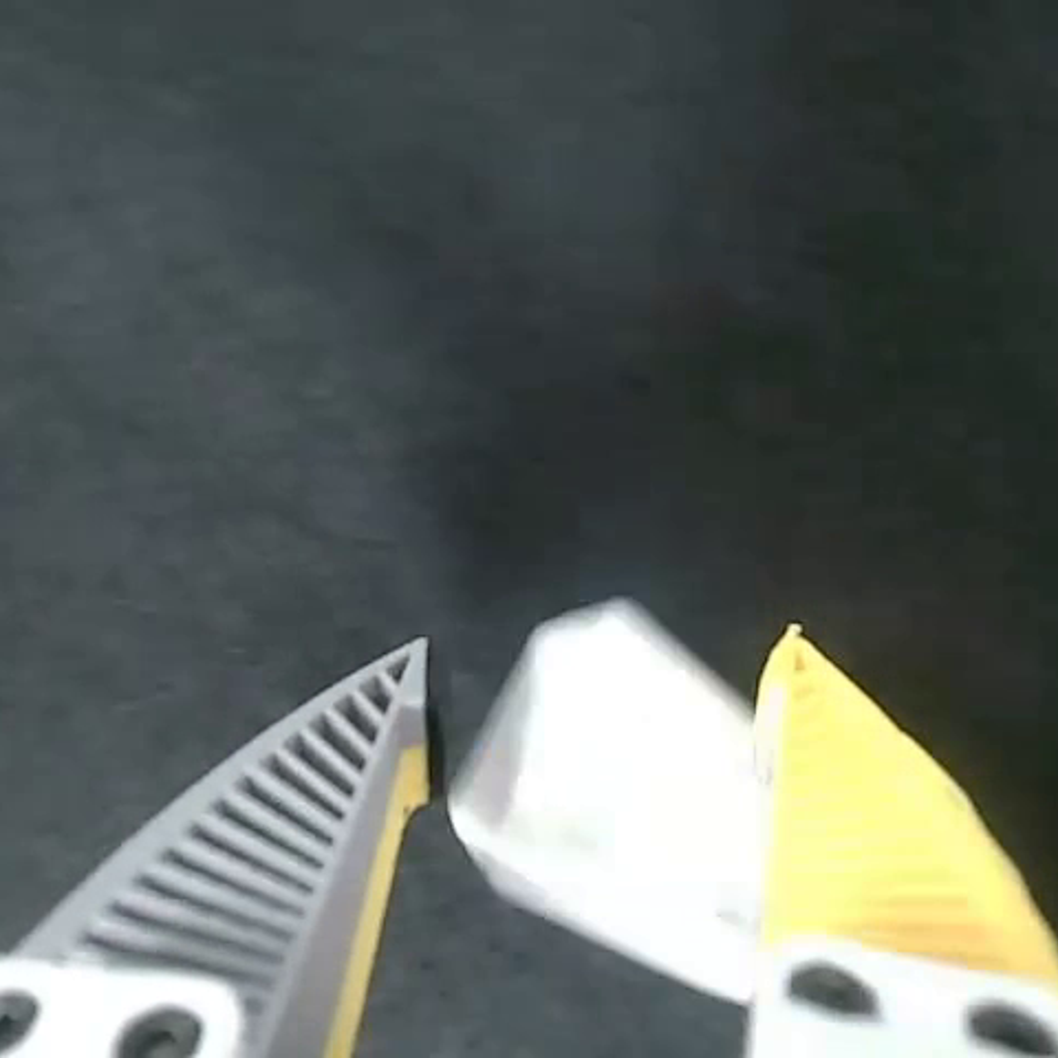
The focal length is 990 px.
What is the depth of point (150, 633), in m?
0.15
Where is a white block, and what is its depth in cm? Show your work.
Pixel: (609, 818)
Opposite edges: (580, 932), (706, 668)
Size in the image = sqrt((706 - 580)**2 + (932 - 668)**2) = 293 px
Actual size ~ 4.3 cm
Depth = focal length * actual size / size in the image = 990 * 4.3 / 293 = 14.5 cm
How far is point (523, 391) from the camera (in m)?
0.14
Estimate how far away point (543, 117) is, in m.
0.14
